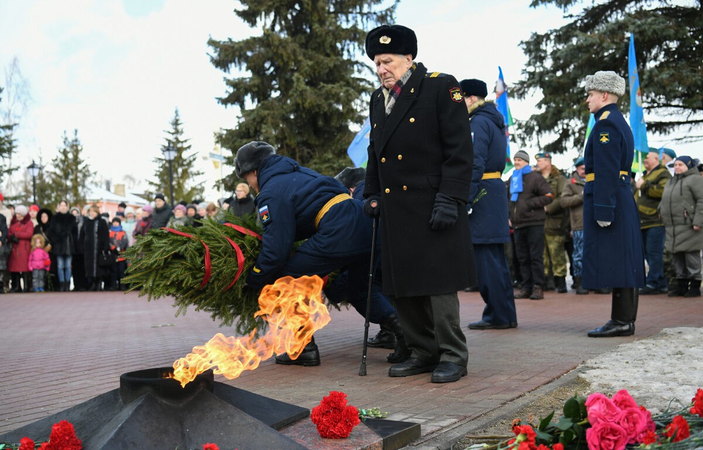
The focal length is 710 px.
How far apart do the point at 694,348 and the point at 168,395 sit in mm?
4243

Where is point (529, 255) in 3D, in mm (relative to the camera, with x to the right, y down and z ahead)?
(2726, 470, 10773)

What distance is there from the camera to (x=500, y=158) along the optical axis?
6988 millimetres

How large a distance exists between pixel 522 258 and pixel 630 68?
5143 mm

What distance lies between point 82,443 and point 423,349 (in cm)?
263

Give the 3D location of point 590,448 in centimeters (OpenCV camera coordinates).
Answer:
(83, 78, 246)

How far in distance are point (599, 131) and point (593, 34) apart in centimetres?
1408

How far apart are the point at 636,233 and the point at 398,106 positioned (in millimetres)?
2919

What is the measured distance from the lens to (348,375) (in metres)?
4.96

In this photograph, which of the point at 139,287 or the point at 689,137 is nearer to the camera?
the point at 139,287

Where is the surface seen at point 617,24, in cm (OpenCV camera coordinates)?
(715, -540, 1897)

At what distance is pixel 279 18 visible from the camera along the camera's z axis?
25.4 metres

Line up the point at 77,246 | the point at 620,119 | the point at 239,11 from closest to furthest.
the point at 620,119
the point at 77,246
the point at 239,11

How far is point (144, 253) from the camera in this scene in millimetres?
4613

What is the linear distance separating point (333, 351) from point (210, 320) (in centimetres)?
360

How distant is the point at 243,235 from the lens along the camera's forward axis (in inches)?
195

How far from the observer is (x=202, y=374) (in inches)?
120

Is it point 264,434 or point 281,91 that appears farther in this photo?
point 281,91

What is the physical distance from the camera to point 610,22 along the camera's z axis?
19125 millimetres

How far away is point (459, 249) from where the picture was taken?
465 cm

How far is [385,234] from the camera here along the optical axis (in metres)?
4.80

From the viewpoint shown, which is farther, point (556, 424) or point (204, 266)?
point (204, 266)

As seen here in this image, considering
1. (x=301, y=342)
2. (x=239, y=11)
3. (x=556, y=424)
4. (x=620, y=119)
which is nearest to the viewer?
(x=556, y=424)
